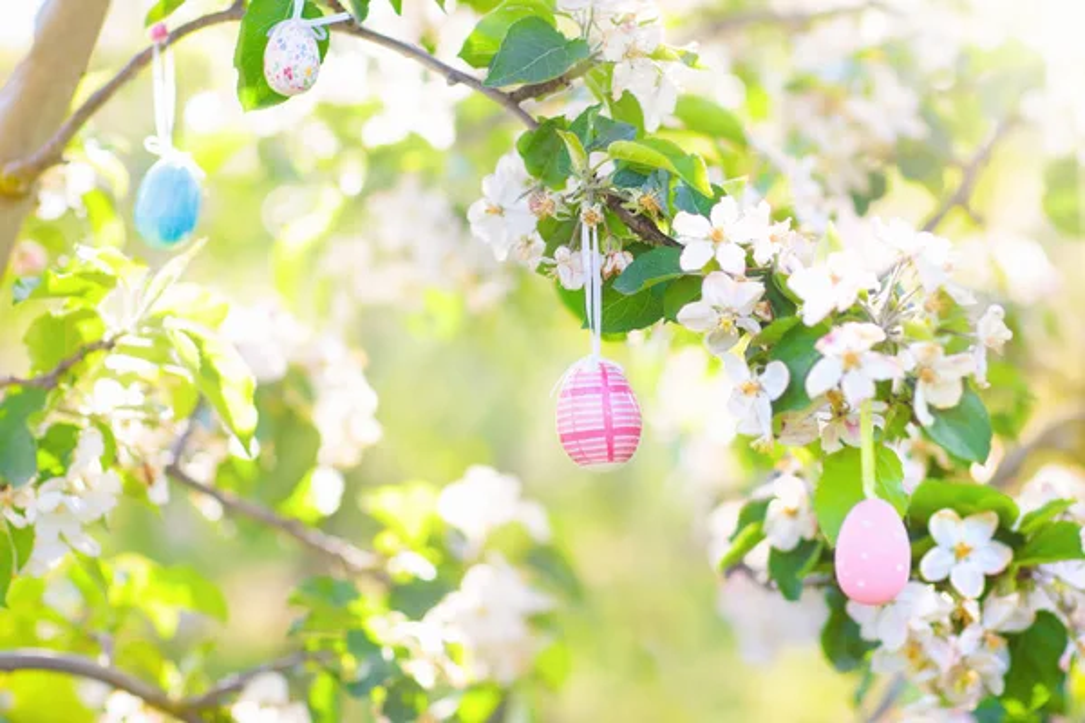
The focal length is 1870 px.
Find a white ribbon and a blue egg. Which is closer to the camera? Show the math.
White ribbon: at (592, 284), depth ≈ 76.5 cm
Blue egg: at (169, 203), depth ≈ 84.5 cm
Depths: 76.5 < 84.5
Closer: white ribbon
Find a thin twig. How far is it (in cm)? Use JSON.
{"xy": [286, 526], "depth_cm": 112.9}
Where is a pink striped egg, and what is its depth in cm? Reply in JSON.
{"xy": [597, 416], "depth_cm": 76.6}
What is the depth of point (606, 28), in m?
0.787
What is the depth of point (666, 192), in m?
0.760
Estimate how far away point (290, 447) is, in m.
1.165
